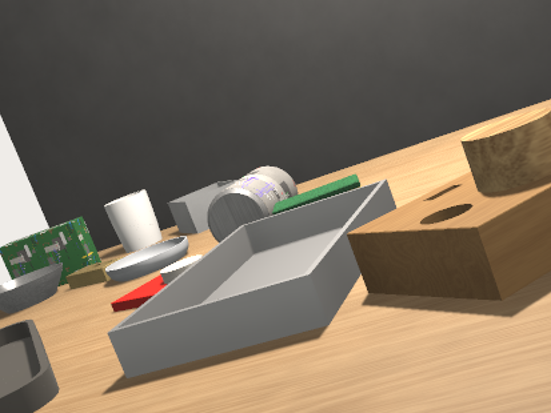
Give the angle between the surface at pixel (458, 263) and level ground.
90°
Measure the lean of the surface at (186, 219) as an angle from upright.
1°
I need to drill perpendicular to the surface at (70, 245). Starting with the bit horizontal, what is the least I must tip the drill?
0°
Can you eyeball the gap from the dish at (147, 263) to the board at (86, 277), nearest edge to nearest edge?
0.3 in
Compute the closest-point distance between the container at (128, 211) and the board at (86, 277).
4.4 in
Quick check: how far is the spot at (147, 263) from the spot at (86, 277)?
5.1 in
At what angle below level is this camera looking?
8°
